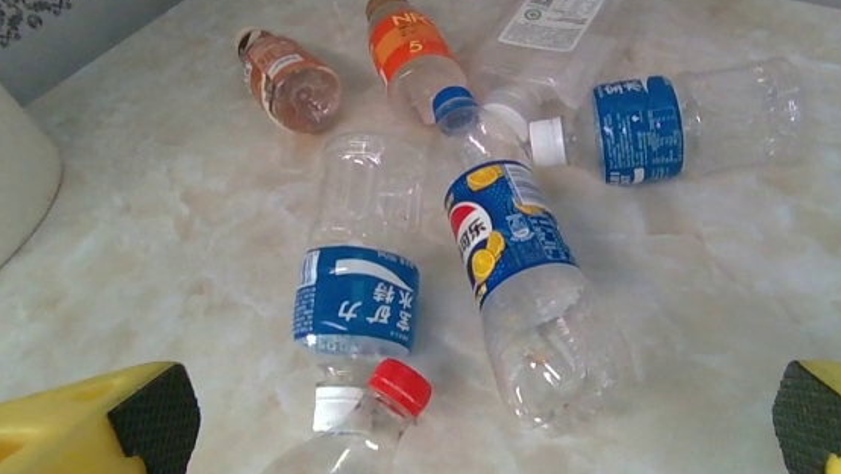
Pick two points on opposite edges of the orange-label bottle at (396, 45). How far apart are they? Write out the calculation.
True size: about 5.3 cm
Endpoints: (372, 56), (437, 29)
Size in the image = sqrt((437 - 372)^2 + (56 - 29)^2) = 70 px
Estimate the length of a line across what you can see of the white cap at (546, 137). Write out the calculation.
True size: about 2.7 cm
Endpoints: (545, 120), (550, 164)
Size in the image = sqrt((550 - 545)^2 + (164 - 120)^2) = 44 px
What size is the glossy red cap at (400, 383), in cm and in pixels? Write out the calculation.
True size: about 2.9 cm
Endpoints: (377, 369), (428, 402)
Size in the image = sqrt((428 - 377)^2 + (402 - 369)^2) = 61 px
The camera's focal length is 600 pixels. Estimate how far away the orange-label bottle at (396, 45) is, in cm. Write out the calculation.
Depth = focal length * true size / size in the image = 600 * 5.3 / 70 = 45.4 cm
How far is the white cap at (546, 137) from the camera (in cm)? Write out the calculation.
Depth = focal length * true size / size in the image = 600 * 2.7 / 44 = 36.8 cm
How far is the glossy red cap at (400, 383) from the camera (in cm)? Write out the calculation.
Depth = focal length * true size / size in the image = 600 * 2.9 / 61 = 28.5 cm
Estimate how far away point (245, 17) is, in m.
0.634
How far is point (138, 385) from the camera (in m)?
0.080
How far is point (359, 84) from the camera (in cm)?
51.5
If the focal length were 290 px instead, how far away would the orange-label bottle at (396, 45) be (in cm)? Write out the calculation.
Depth = focal length * true size / size in the image = 290 * 5.3 / 70 = 22.0 cm
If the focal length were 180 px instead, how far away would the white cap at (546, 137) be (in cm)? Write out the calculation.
Depth = focal length * true size / size in the image = 180 * 2.7 / 44 = 11.0 cm
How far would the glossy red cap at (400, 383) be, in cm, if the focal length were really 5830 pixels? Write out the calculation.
Depth = focal length * true size / size in the image = 5830 * 2.9 / 61 = 277.2 cm
